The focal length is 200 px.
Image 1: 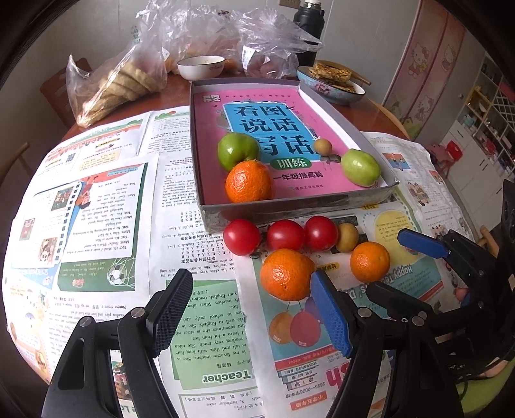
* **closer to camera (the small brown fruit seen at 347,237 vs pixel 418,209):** the small brown fruit seen at 347,237
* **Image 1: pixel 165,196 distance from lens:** 0.19 meters
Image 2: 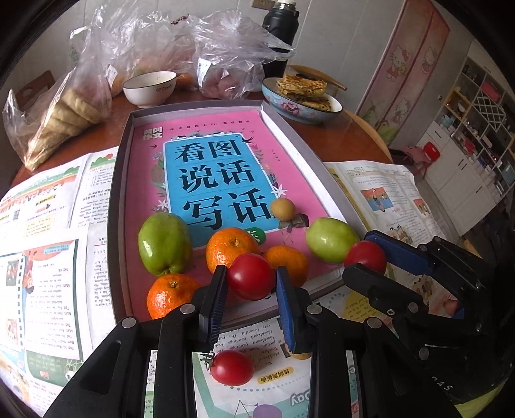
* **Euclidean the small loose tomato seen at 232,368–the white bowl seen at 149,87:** 0.41 meters
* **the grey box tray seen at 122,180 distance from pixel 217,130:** 0.16 meters
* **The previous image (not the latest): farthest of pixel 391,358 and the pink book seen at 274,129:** the pink book seen at 274,129
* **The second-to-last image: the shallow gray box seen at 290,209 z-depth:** 0.17 meters
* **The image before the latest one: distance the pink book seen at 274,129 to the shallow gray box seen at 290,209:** 0.15 meters
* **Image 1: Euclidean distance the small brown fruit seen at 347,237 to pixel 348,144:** 0.18 meters
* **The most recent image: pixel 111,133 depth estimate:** 0.26 meters
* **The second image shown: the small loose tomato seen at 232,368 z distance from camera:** 0.11 meters
